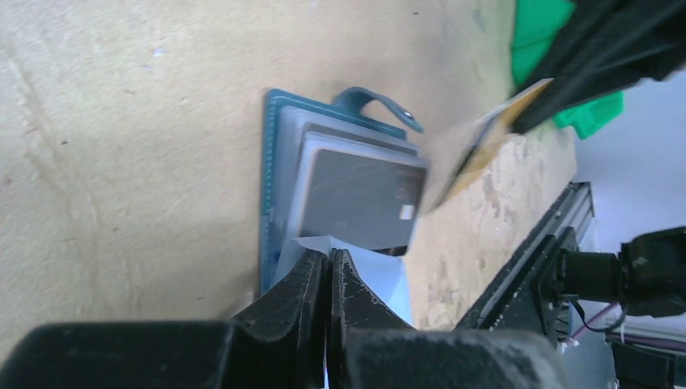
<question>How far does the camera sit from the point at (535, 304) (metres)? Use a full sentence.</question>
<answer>From the lens, the point at (535, 304) is about 0.405 m away.</answer>
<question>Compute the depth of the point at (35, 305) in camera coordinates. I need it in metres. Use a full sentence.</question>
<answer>The camera is separated from the point at (35, 305) by 0.101 m.</answer>
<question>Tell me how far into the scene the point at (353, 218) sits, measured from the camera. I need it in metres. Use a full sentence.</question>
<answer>The point at (353, 218) lies at roughly 0.169 m from the camera.</answer>
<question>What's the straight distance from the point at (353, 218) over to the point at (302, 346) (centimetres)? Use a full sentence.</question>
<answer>A straight line from the point at (353, 218) to the point at (302, 346) would be 11.0 cm long.</answer>
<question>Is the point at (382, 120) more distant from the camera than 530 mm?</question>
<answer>nope</answer>
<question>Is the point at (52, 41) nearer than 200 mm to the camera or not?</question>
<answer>yep</answer>
